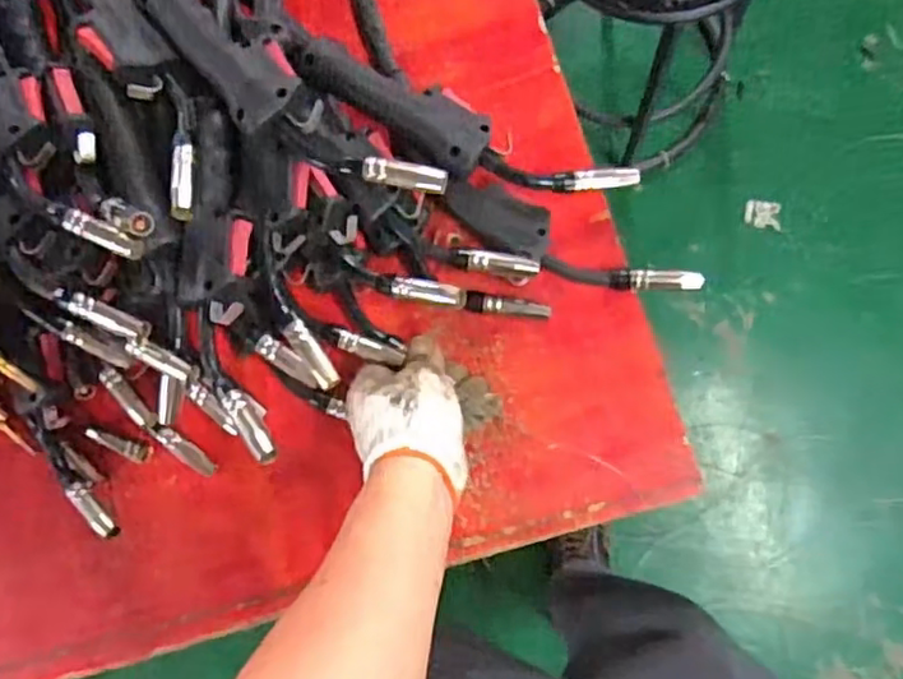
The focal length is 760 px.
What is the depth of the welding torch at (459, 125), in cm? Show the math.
Edges: (302, 51), (626, 187)
Physical size ≈ 26.8 cm
Size in pixels = √((626 − 302)² + (187 − 51)²) = 351 px
Depth = focal length × physical size ÷ size in pixels = 760 × 26.8 ÷ 351 = 58.0 cm
